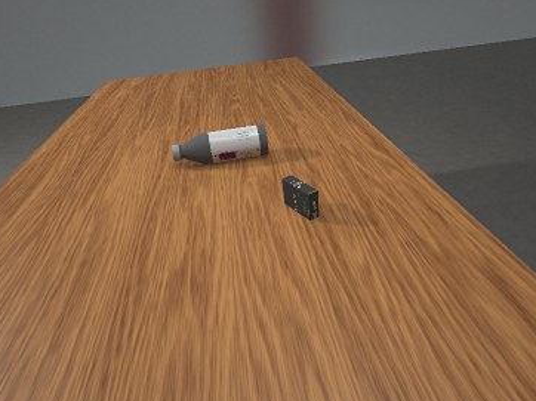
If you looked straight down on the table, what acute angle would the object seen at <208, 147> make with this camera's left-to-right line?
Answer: approx. 8°
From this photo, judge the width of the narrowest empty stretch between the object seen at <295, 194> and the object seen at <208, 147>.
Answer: approx. 17 cm
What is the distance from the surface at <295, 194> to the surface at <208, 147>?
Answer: approx. 24 cm
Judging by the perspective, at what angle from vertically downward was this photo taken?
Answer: approx. 61°
